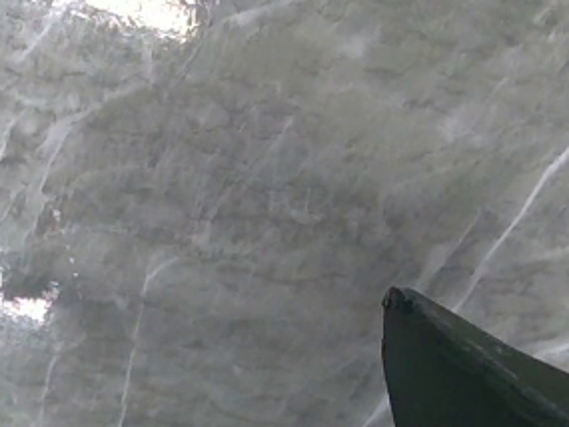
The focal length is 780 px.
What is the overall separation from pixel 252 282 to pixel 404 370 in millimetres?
91

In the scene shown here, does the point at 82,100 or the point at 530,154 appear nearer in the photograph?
the point at 82,100

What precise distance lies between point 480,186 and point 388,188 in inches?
1.06

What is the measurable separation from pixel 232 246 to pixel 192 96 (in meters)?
0.044

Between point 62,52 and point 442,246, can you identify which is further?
point 442,246

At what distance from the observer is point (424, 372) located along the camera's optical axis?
0.423 feet

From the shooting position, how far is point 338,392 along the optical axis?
23.6 cm

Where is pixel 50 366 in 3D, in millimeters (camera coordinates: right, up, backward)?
(-68, -45, -221)

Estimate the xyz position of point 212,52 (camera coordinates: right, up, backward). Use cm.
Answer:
(-2.0, 4.4, -21.5)

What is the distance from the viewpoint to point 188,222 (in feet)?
0.726

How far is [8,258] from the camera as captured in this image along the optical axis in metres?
0.214

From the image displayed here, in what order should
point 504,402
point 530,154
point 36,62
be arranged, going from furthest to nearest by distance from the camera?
point 530,154 > point 36,62 > point 504,402

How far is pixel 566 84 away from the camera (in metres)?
0.233

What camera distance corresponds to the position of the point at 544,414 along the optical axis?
3.59 inches

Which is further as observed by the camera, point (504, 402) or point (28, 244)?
point (28, 244)

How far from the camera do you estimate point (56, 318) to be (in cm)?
21.9

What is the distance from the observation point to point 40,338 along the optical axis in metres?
0.219

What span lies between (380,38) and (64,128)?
9.1 cm

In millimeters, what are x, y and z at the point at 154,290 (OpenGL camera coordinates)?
(-38, -22, -223)

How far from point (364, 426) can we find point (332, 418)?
1.0 centimetres

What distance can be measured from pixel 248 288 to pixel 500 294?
7.5 centimetres

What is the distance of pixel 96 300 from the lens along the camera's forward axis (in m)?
0.220

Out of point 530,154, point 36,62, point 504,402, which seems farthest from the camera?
point 530,154
